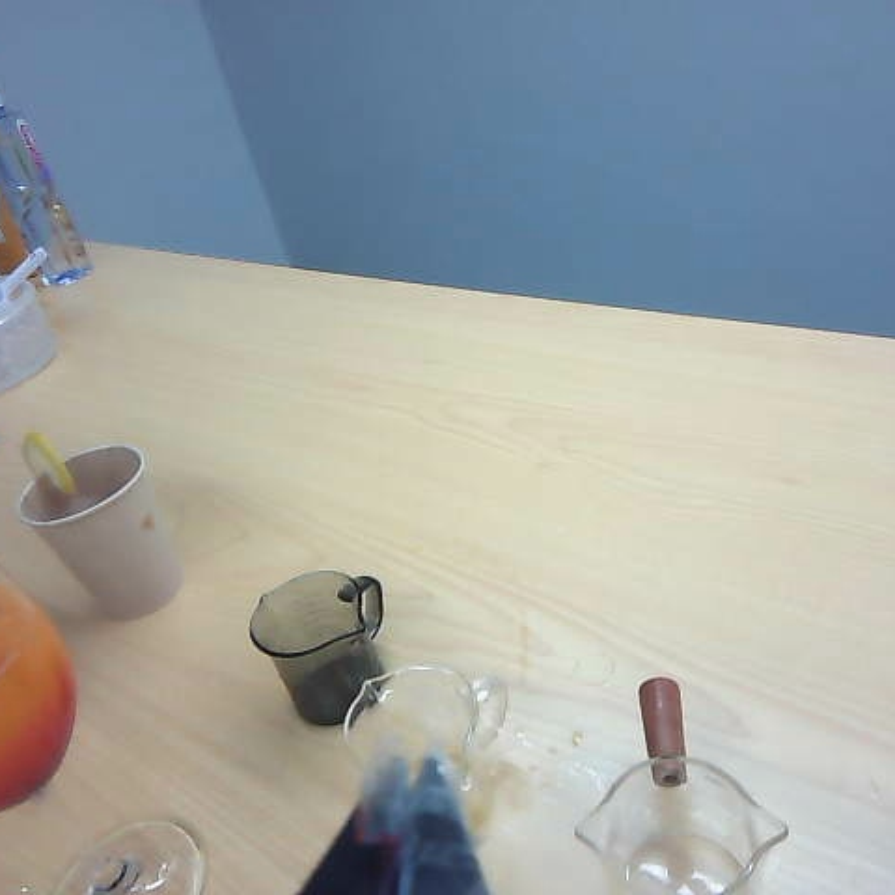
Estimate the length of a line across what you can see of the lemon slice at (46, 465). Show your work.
Real span ~ 4.4 cm
Edges: (26, 434), (65, 493)
Span in the image = sqrt((65 - 26)**2 + (493 - 434)**2) = 71 px
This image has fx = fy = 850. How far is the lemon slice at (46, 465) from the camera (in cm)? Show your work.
Depth = focal length * real span / span in the image = 850 * 4.4 / 71 = 52.7 cm
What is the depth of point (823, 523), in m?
0.51
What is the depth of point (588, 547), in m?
0.53
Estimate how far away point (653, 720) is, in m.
0.37
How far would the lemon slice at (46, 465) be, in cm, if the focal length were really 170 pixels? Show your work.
Depth = focal length * real span / span in the image = 170 * 4.4 / 71 = 10.5 cm
